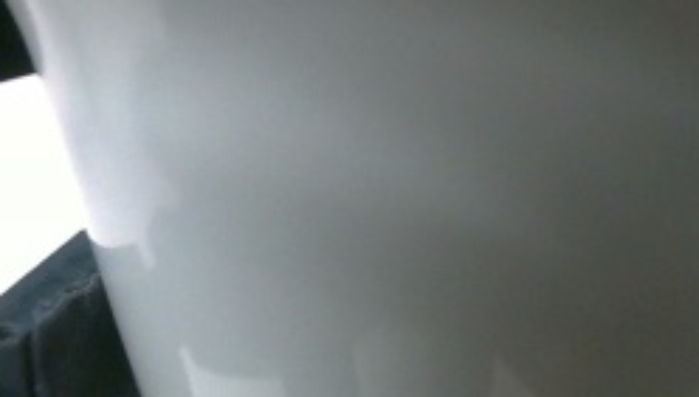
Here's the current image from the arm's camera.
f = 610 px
Let me know the depth of the point at 567,373. I need it in millimetres. No need to be exact. Don't use digits. fifty-three millimetres
Let me know the depth of the point at 621,54. I need it in millimetres. No need to be exact. Don't use digits. forty millimetres
Let me know the depth of the point at 63,299. I need it in millimetres. No need to be exact. Don't use digits. seventy-one millimetres
Let me know the depth of the point at 601,128. I need it in millimetres. No need to be exact. Don't use digits. forty-three millimetres
Let me know the depth of the point at 40,212. I need it in millimetres. No need to be exact. Don't use digits. three hundred six millimetres
Let me know the depth of the point at 624,302. I need it in millimetres. No need to be exact. Don't use digits. fifty millimetres
Depth reading at the point at 198,378 (millimetres)? No need to be exact. Don't use digits. sixty-three millimetres
